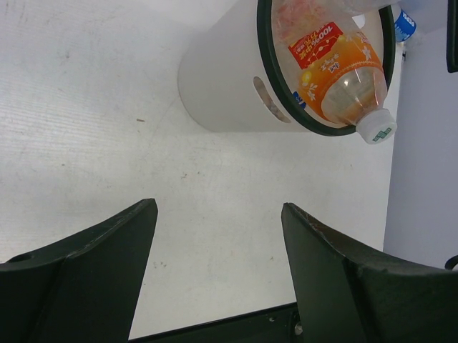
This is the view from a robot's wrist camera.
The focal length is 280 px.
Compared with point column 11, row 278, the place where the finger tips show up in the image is higher.
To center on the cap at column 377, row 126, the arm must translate right.
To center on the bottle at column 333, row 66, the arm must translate right.
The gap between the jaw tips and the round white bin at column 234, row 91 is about 19.4 centimeters.
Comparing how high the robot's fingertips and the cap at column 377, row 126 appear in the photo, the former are lower.
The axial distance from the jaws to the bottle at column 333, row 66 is 15.0 centimeters.
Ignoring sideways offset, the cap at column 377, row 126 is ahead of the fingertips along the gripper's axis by 10.5 centimeters.
